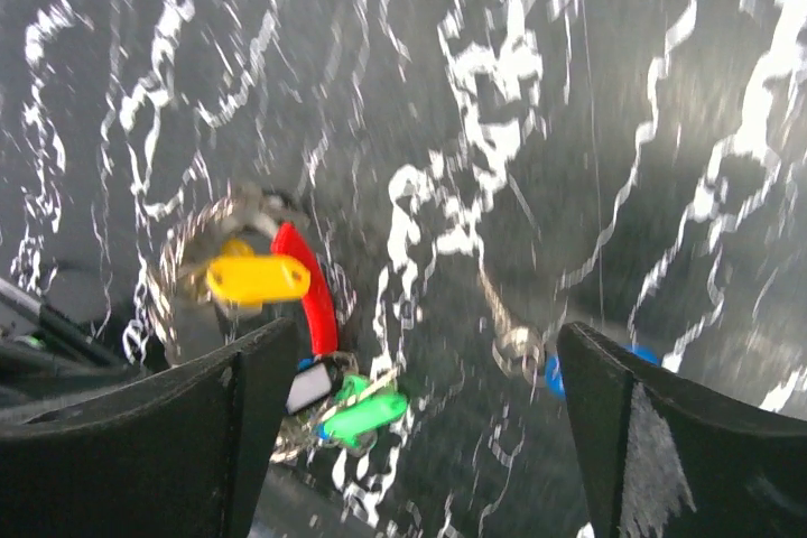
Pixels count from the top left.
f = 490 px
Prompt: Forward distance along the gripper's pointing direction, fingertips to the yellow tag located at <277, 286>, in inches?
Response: ~2.4 inches

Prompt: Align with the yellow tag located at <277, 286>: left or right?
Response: left

